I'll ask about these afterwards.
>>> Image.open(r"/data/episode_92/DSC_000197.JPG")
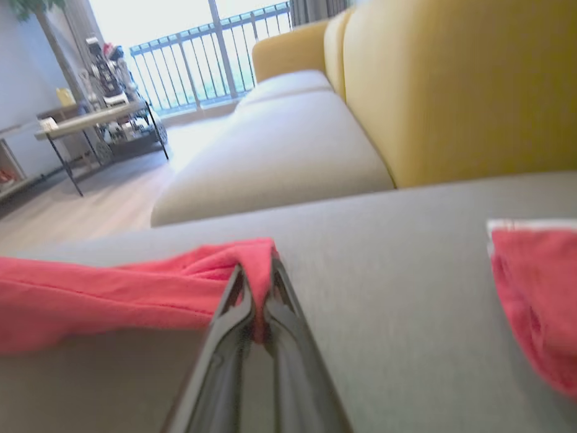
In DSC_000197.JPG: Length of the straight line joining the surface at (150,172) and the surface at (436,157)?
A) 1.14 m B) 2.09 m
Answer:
B
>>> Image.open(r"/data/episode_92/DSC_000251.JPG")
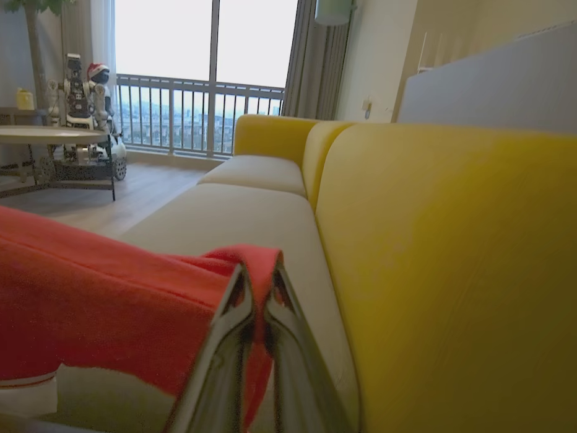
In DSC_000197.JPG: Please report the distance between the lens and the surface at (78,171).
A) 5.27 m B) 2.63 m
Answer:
B
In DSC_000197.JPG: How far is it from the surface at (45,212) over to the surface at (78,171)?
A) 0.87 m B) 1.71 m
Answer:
A
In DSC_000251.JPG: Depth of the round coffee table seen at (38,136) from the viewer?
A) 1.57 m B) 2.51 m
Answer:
A
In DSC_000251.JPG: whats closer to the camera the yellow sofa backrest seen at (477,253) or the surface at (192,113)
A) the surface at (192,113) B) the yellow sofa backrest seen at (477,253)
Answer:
B
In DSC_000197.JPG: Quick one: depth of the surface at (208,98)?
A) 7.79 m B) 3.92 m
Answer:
B
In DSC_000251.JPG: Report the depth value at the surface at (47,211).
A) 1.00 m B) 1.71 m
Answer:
B
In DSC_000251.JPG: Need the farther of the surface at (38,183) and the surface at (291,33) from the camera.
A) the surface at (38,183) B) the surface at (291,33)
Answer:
B
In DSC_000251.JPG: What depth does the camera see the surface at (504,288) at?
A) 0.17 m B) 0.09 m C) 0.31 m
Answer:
C
